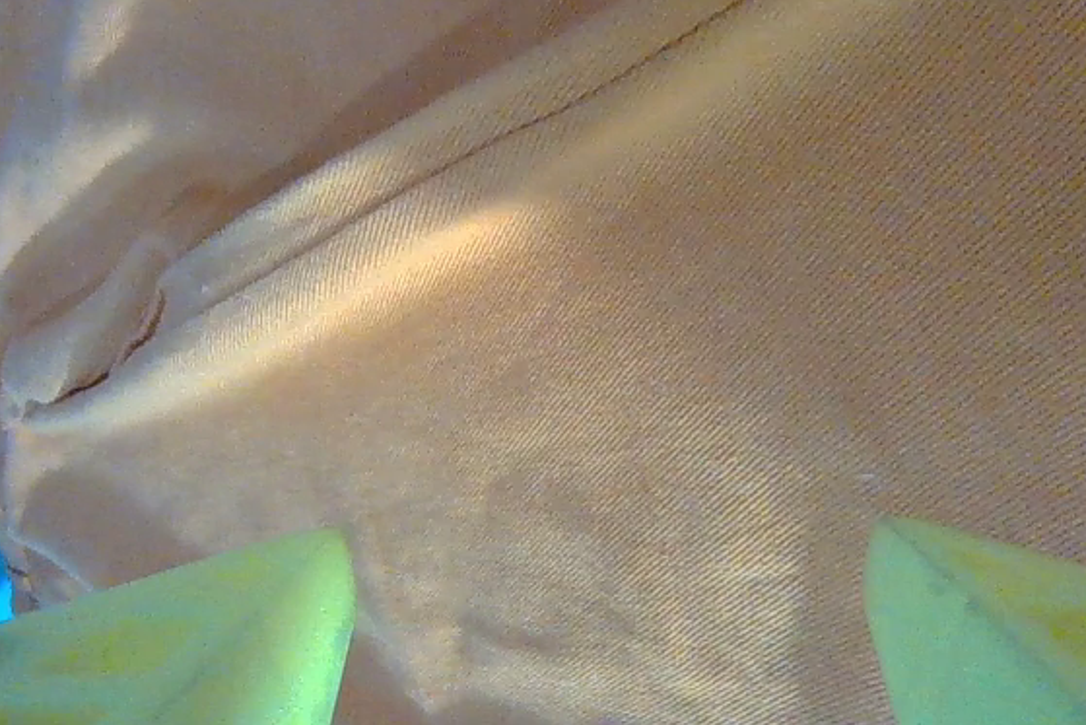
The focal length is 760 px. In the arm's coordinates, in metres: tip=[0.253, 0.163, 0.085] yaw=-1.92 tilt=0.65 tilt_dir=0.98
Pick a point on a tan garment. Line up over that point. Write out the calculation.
Tan garment: at (799, 247)
Where the gripper would land: (825, 361)
Offset right in the image ≈ -0.006 m
Offset up in the image ≈ 0.022 m
Image right, in the arm's axes = (cos(yaw), sin(yaw)) = (cos(-1.92), sin(-1.92)) = (-0.342, -0.940)
Image up, in the arm's axes = (-sin(yaw), cos(yaw)) = (0.940, -0.342)
Move = offset right · image right + offset up · image up = -0.006 · (-0.342, -0.940) + 0.022 · (0.940, -0.342) = (0.023, -0.002) m
Goal = tip + move = (0.253, 0.163) + (0.023, -0.002) = (0.276, 0.161) m
Length of the move = √(0.023² + (-0.002)²) = 0.023 m
Lined up to begin with (within 0.02 m)? 0.023 ≥ 0.02, so no
